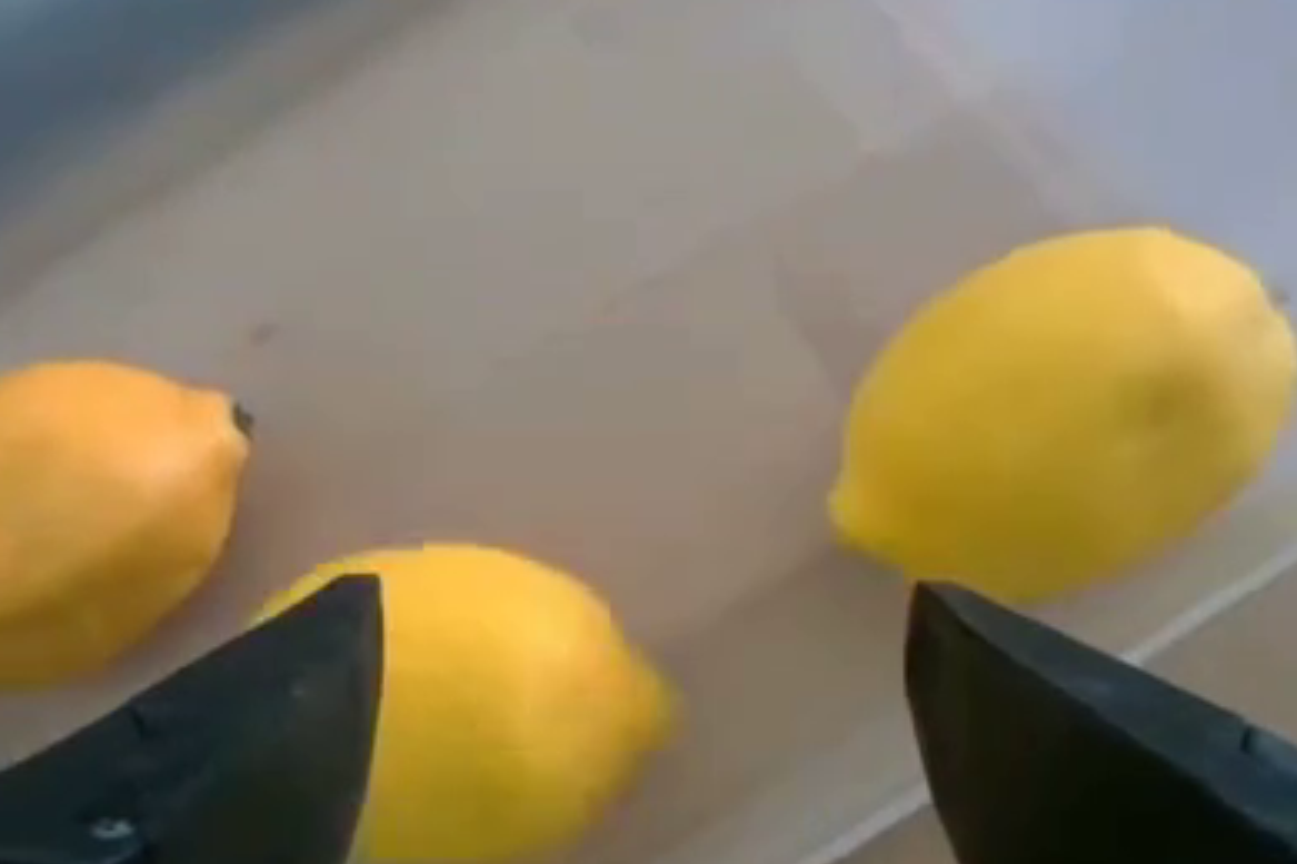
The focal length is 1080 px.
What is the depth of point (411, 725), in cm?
14.9
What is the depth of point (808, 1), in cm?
21.7
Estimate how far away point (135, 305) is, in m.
0.227
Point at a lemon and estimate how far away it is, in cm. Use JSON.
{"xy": [1075, 395], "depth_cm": 14.3}
